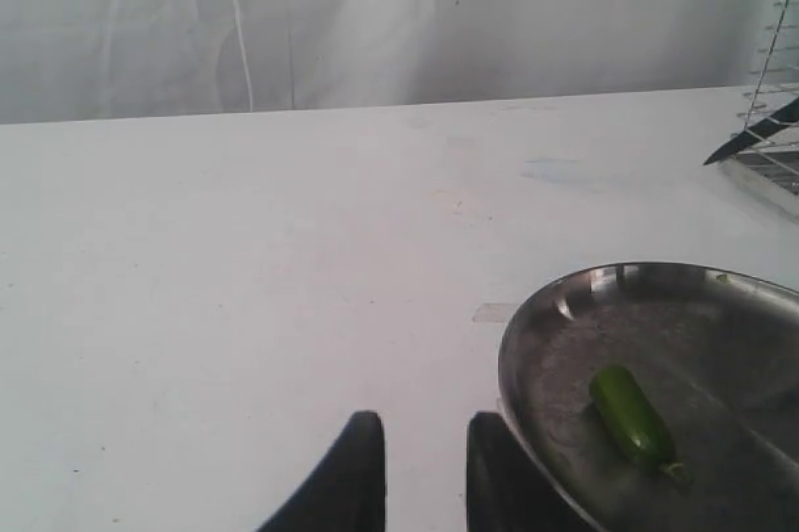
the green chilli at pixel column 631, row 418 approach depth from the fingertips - 17.2 cm
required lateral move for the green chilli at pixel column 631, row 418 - Right
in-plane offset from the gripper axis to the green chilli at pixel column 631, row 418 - Right by 10.1 cm and down by 9.9 cm
